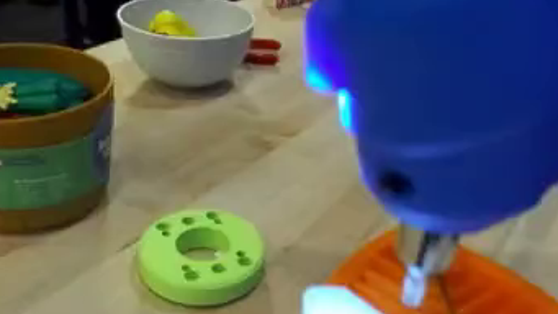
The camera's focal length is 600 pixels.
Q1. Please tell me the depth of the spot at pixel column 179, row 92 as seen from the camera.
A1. The depth is 674 millimeters.

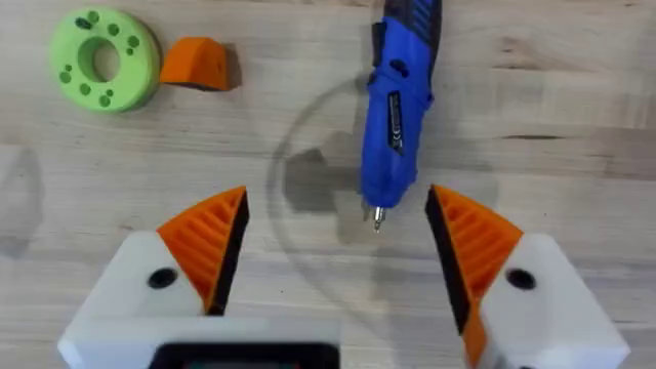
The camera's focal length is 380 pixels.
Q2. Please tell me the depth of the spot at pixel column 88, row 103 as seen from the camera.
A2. The depth is 324 millimeters.

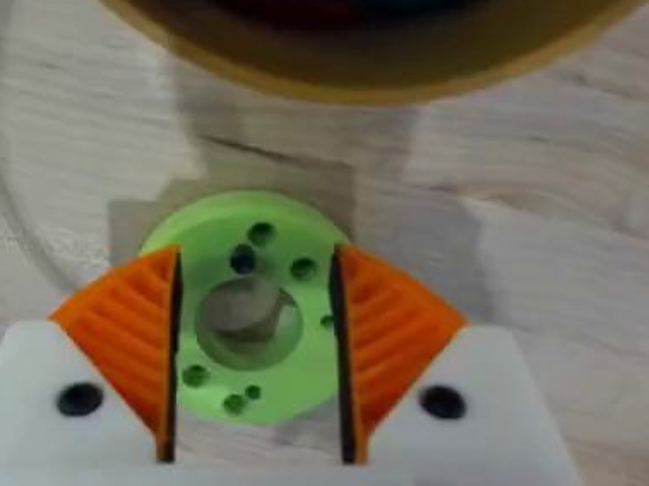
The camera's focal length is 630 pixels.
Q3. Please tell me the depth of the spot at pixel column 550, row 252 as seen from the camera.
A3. The depth is 242 millimeters.

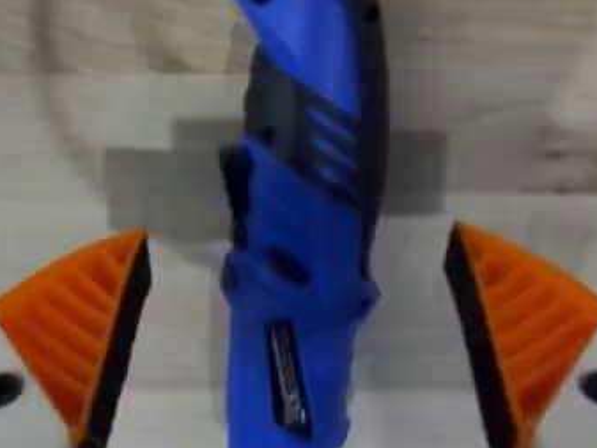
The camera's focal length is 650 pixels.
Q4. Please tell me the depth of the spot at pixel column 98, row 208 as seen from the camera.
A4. The depth is 245 millimeters.

